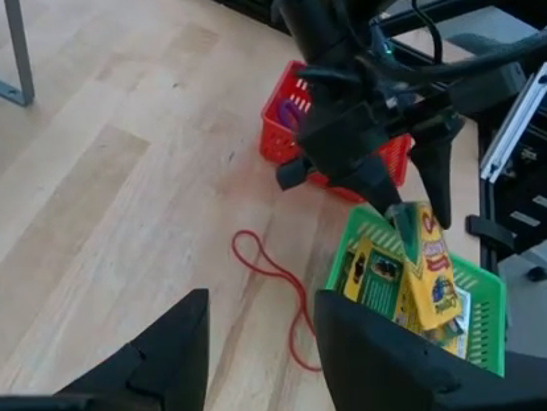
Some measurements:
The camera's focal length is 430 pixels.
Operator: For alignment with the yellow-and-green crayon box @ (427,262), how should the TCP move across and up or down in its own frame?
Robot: 14.6 cm right, then 8.1 cm down
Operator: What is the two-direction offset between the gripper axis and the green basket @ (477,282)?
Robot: 21.4 cm right, then 11.8 cm down
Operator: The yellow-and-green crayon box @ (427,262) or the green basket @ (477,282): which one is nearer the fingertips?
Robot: the yellow-and-green crayon box
